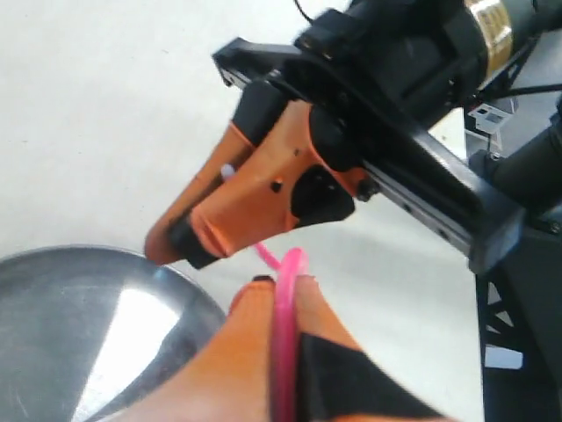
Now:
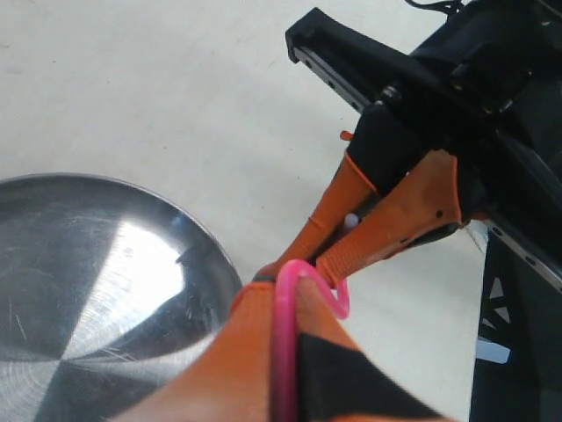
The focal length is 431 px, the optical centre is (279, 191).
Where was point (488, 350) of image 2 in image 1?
[499, 357]
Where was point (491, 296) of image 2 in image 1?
[489, 302]
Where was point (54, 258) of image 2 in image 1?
[46, 333]
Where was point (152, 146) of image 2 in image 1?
[131, 207]
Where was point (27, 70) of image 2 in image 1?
[2, 155]
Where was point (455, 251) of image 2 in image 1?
[442, 259]
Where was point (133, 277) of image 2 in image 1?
[127, 339]
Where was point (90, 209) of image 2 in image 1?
[76, 278]
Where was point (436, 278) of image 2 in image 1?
[428, 289]
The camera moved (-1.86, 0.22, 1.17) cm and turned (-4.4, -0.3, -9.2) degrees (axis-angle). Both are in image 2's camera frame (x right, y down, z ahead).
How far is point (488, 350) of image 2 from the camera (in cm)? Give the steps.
In image 1: (499, 357)
Lens distortion: small
With the camera's turn undone = (499, 357) rotated by (4.4, 0.3, 9.2) degrees = (469, 352)
Shift in x = 469 - 488 = -19 px
Pixels from centre = 469 - 279 = 190 px
Depth = (focal length × move right - pixels from centre × move ahead) / shift = (431 × (-1.86) - 190 × 1.17) / (-19) = (-801.66 - 222.3) / (-19) = -1023.96 / (-19) = 53.9 cm
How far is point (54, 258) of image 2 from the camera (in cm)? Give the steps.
In image 1: (46, 333)
Lens distortion: small
With the camera's turn undone = (46, 333) rotated by (4.4, 0.3, 9.2) degrees = (37, 259)
Shift in x = 37 - 54 = -17 px
Pixels from centre = 37 - 279 = -242 px
Depth = (focal length × move right - pixels from centre × move ahead) / shift = (431 × (-1.86) - (-242) × 1.17) / (-17) = (-801.66 - (-283.14)) / (-17) = -518.52 / (-17) = 30.5 cm
